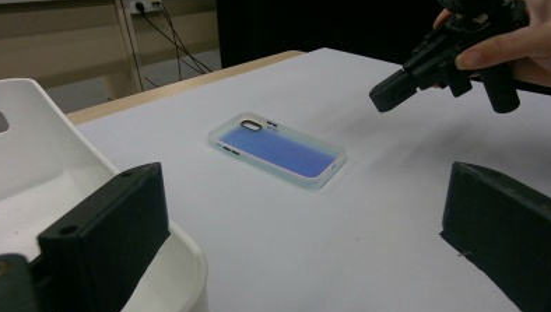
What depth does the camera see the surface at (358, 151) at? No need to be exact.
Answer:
34 cm
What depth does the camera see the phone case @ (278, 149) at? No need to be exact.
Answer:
35 cm
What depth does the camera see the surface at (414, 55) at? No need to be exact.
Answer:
30 cm
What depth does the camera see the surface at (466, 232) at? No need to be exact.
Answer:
8 cm
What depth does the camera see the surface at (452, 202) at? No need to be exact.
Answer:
9 cm
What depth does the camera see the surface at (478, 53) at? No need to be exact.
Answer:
25 cm
